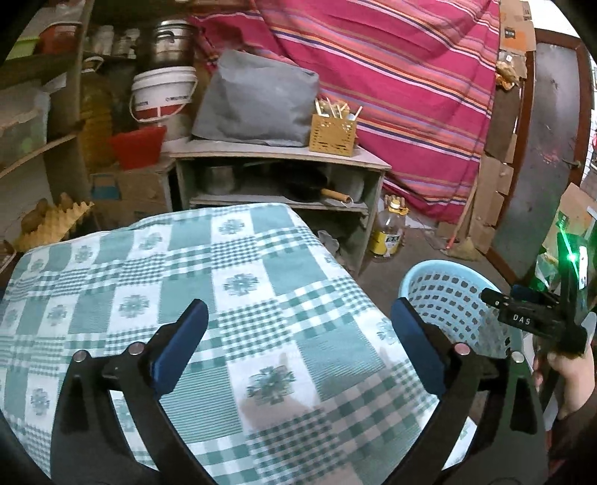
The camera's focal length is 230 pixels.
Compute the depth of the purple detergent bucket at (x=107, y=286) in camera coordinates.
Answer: Purple detergent bucket not visible.
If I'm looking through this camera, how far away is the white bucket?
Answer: Approximately 0.664 metres.
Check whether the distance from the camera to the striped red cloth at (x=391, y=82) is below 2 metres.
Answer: Yes.
